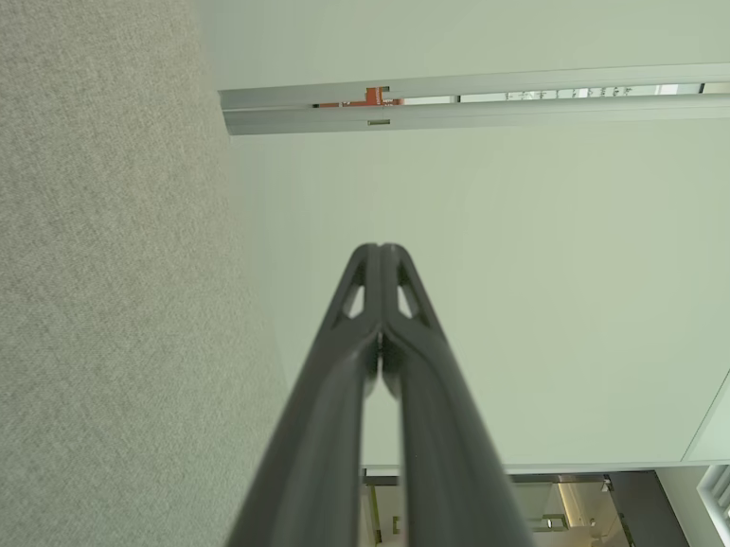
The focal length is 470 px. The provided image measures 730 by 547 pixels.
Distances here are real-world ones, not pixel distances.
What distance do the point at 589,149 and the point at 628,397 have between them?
0.576 meters

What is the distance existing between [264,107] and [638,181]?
0.577 metres

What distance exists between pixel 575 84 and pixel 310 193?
0.425 m

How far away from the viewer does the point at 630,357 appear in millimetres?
900

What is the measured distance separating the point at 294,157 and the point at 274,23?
7.71 inches

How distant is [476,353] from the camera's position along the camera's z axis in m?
0.920

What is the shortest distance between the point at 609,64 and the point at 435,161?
0.269 metres

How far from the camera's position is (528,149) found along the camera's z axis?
67.5 centimetres

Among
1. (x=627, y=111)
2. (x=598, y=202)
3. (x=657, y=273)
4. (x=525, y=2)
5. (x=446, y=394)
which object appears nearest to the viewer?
(x=446, y=394)

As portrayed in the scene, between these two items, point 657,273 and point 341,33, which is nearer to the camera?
point 341,33

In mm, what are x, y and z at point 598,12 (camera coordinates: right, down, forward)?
(303, -337, 561)

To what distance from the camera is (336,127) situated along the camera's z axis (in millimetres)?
679

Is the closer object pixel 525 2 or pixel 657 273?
pixel 525 2

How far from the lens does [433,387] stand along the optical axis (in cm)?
6.9

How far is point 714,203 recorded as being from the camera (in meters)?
0.707

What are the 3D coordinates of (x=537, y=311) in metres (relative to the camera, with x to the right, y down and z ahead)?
(0.314, 0.069, 0.847)

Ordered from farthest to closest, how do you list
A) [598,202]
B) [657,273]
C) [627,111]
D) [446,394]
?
1. [657,273]
2. [598,202]
3. [627,111]
4. [446,394]

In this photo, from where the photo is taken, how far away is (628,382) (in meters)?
0.946

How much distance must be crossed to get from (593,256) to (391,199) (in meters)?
0.352

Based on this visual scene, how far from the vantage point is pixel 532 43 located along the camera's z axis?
59.1 cm

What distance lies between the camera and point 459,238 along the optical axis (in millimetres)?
772

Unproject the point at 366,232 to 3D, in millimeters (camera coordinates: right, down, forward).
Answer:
(3, -72, 787)
